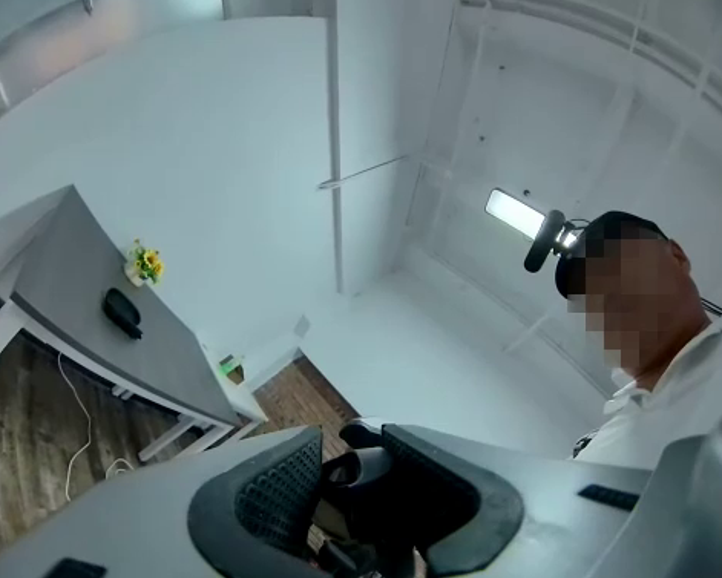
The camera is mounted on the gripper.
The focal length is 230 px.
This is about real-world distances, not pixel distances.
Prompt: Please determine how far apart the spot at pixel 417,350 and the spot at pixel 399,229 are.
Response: About 1.29m, straight-line.

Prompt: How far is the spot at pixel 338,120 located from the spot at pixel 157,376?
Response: approx 1.53m

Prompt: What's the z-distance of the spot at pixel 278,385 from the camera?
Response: 2.17m, roughly.

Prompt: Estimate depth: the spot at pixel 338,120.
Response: Depth: 1.22m.

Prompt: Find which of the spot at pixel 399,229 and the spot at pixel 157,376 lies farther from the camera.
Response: The spot at pixel 399,229 is deeper.

